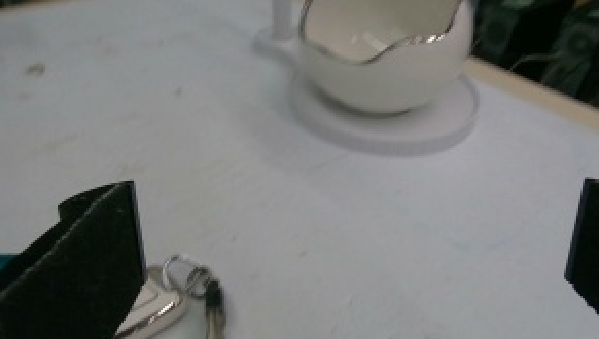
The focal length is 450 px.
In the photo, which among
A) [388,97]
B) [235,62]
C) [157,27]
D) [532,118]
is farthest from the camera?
[157,27]

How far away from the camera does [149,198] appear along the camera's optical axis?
306 millimetres

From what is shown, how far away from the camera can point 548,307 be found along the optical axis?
0.240 meters

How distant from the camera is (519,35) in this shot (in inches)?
59.56

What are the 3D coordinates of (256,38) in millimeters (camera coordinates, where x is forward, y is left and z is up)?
(486, 46, 142)

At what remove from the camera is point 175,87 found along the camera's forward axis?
1.395ft

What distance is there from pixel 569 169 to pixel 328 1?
233 millimetres

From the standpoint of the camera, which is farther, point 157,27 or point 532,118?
point 157,27

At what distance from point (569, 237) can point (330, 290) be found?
0.160 m

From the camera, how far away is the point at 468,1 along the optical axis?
12.69 inches

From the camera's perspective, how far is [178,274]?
0.841 ft

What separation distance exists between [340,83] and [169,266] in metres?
0.174

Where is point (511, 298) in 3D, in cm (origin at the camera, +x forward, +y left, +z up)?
(24.5, -11.8, -7.2)

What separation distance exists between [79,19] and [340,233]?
0.462 metres

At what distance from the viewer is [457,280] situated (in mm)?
254

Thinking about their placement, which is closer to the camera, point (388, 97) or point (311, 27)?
point (388, 97)

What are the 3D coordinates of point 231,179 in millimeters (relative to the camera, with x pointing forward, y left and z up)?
(321, 48, -8)

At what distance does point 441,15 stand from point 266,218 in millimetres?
205

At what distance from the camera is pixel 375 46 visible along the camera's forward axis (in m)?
0.399

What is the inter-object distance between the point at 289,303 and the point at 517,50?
159.3cm

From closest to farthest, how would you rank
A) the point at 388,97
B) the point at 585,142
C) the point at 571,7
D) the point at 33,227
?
the point at 33,227 → the point at 388,97 → the point at 585,142 → the point at 571,7

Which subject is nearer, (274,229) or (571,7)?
(274,229)

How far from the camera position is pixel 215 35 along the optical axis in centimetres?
52.0
